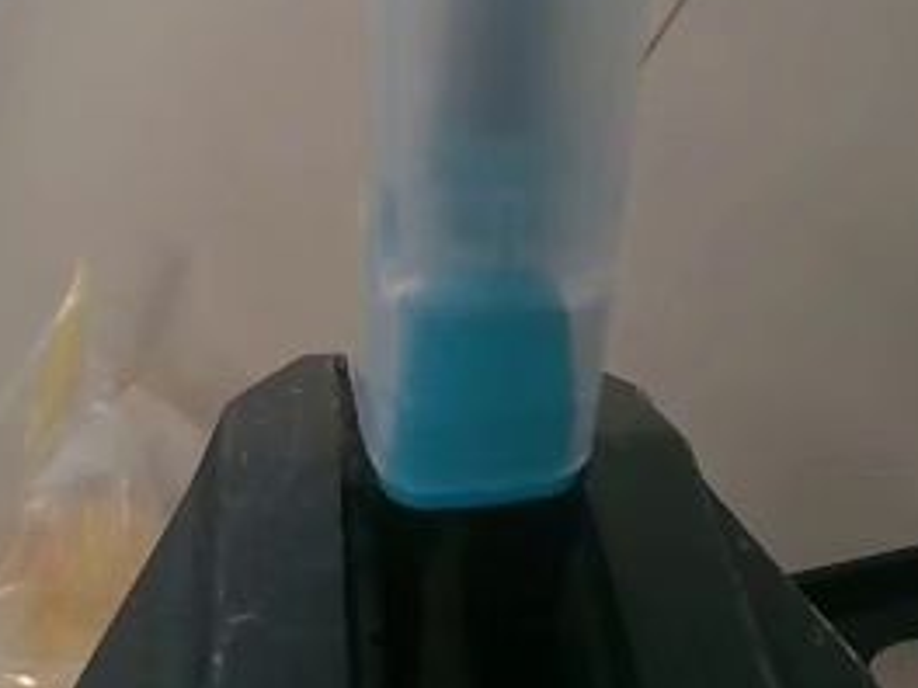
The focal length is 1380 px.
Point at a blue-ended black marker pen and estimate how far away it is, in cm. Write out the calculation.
Position in the image: (498, 140)
Opposite edges: (372, 84), (633, 86)
Apparent size = √((633 − 372)² + (86 − 84)²) = 261 px
Actual size ≈ 1.2 cm
Distance = focal length × actual size ÷ apparent size = 1380 × 1.2 ÷ 261 = 6.3 cm
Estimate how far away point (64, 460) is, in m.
0.32
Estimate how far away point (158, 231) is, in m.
0.39
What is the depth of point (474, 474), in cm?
6.9
